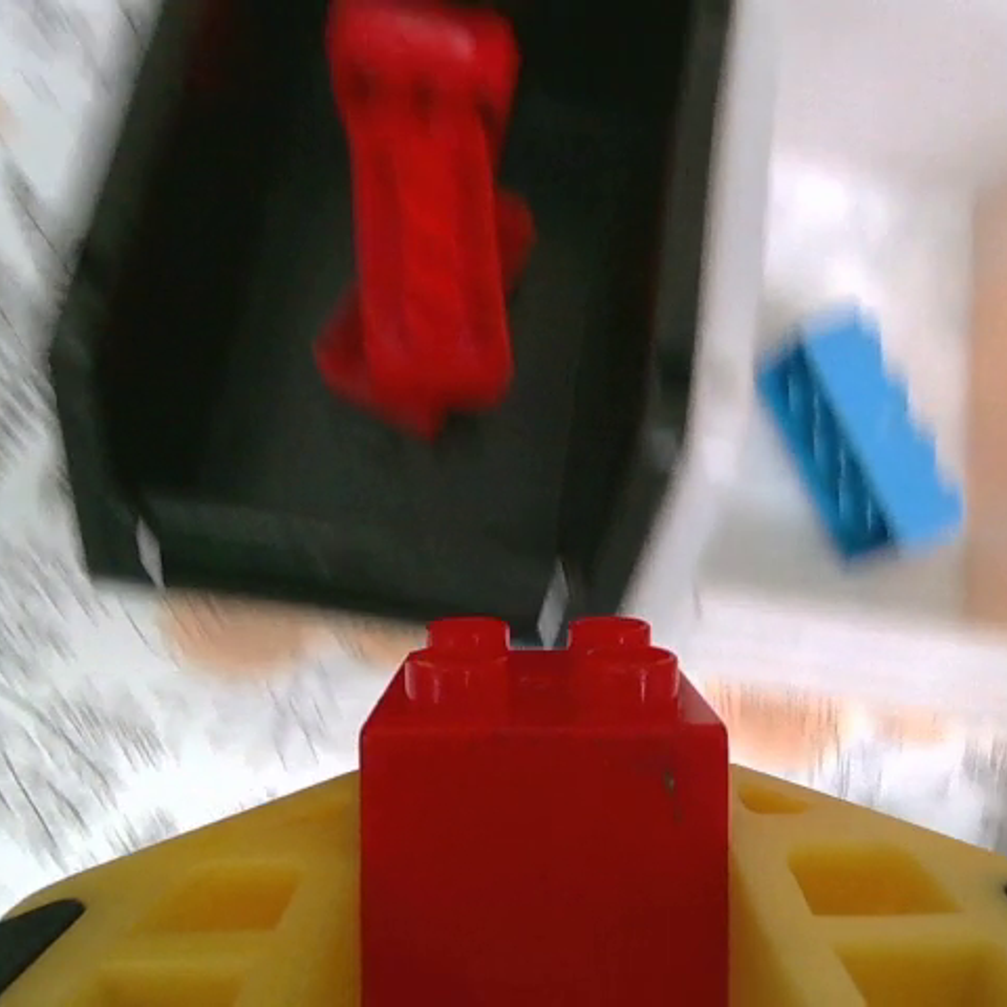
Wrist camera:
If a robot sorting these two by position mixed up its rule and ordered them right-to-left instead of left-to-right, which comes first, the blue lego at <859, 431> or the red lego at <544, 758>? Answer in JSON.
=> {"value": "the blue lego"}
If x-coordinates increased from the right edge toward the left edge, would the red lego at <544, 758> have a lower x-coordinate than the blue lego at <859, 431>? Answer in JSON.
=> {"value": "no"}
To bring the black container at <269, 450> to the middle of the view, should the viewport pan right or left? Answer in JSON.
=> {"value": "left"}
